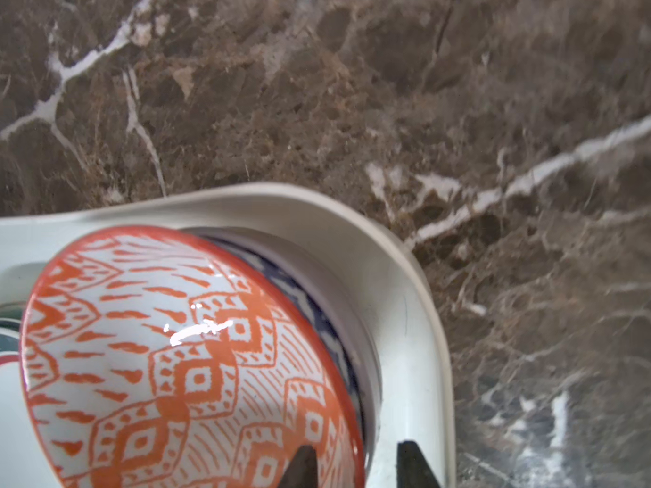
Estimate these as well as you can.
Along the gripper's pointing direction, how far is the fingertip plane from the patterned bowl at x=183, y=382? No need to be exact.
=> 30 millimetres or so.
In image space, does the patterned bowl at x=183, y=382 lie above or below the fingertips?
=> The patterned bowl at x=183, y=382 appears above the fingertips in the image.
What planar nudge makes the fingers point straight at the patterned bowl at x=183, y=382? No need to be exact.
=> The move is 65 millimetres left and 1 millimetre up.
